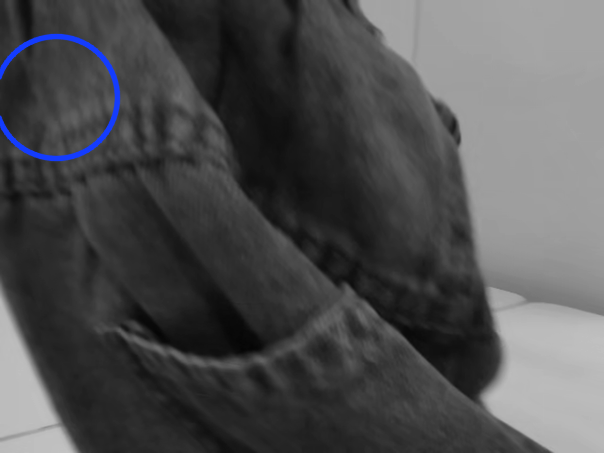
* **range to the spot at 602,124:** 69cm
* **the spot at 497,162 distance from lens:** 79cm
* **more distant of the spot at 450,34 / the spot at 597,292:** the spot at 450,34
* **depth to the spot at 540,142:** 74cm
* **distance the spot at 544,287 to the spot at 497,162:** 18cm
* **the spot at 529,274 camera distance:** 75cm
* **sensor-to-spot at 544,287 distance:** 74cm
